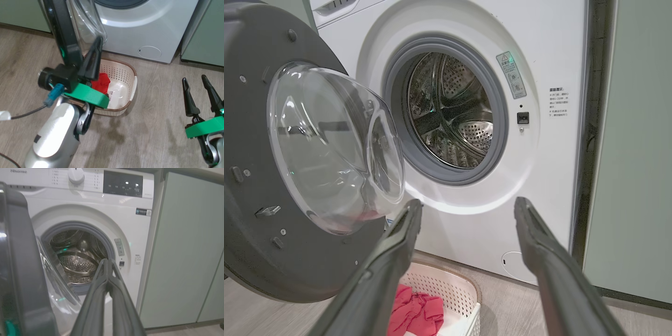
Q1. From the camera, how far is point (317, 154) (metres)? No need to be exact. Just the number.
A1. 0.31

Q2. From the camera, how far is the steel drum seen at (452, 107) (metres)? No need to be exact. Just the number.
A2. 0.84

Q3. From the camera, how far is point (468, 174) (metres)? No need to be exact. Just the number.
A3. 0.56

